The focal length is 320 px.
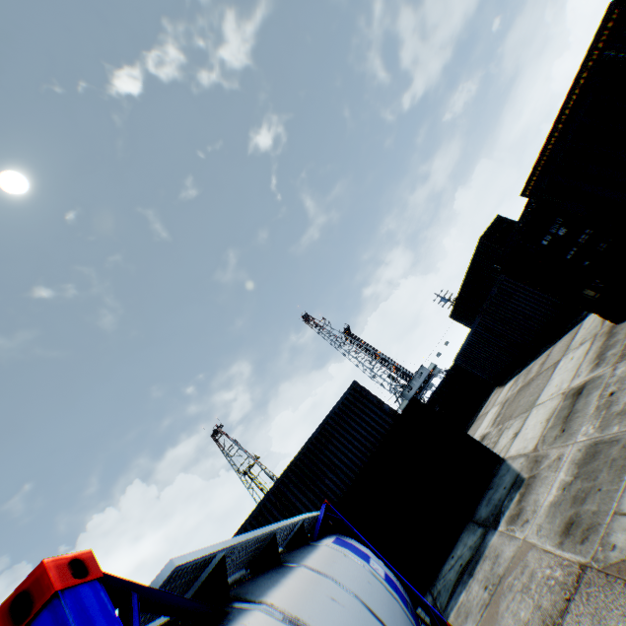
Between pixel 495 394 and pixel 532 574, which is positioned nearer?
pixel 532 574

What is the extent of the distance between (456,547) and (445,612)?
2.08 m

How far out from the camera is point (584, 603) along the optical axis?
336cm

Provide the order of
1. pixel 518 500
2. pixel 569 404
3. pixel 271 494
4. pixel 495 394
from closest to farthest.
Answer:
pixel 518 500
pixel 569 404
pixel 271 494
pixel 495 394

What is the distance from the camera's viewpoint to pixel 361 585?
3.96m

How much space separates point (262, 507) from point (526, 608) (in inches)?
473

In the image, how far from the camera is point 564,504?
4.88 metres

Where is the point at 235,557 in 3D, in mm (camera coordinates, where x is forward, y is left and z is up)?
(3188, 789, -2477)

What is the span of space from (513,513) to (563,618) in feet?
10.5

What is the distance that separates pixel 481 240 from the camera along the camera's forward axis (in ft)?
73.4

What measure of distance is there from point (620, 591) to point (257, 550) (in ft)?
12.3

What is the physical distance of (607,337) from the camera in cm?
761

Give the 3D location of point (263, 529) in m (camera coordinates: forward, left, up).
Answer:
(3.48, 0.54, -2.40)

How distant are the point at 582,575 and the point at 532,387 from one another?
29.9 ft

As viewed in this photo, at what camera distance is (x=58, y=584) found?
1145 mm

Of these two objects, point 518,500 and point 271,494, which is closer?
point 518,500

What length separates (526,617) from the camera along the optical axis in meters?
4.06

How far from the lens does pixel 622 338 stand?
6.77 meters

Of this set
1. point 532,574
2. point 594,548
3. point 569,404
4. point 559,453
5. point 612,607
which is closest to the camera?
point 612,607

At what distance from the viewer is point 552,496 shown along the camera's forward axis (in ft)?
17.6

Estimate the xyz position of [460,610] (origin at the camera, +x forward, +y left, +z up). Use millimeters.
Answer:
(5829, -2728, -5506)

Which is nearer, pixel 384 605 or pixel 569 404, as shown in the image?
pixel 384 605

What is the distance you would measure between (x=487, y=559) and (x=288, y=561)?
15.3ft
